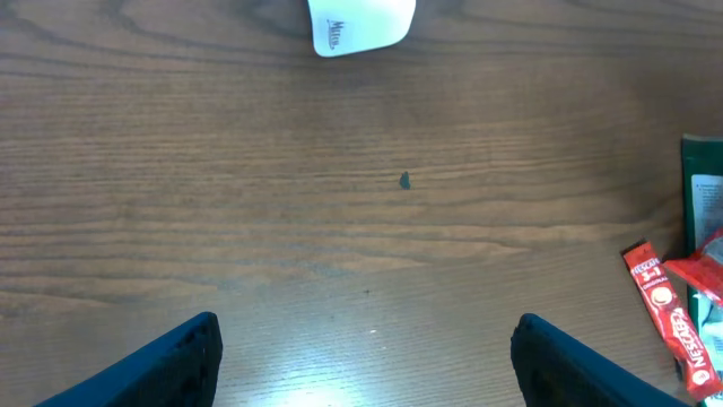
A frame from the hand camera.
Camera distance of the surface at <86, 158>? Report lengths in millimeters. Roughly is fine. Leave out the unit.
303
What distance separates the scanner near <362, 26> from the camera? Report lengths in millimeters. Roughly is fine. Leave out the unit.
305
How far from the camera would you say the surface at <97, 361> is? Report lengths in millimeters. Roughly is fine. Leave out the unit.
293
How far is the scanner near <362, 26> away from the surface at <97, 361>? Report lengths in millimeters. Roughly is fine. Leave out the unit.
348
